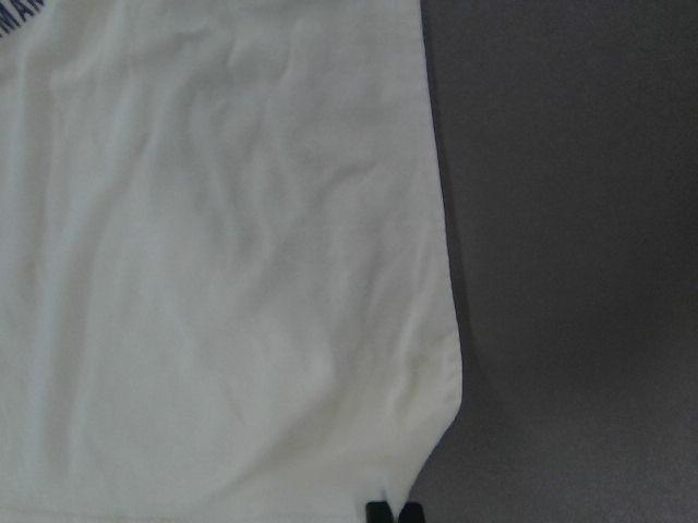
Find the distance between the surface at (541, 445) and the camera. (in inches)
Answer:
7.1
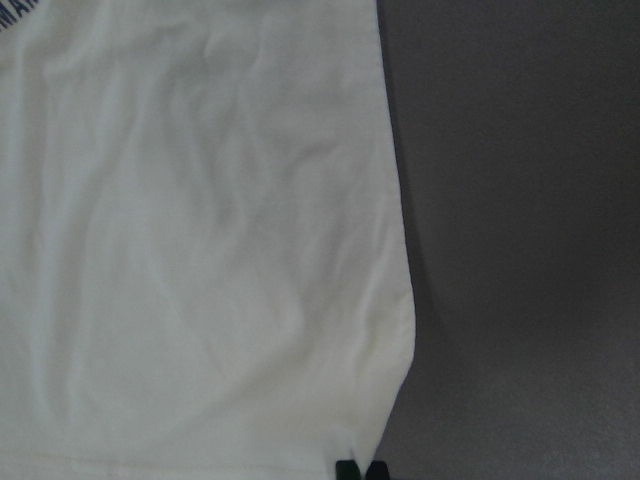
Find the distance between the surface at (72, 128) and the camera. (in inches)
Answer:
7.9
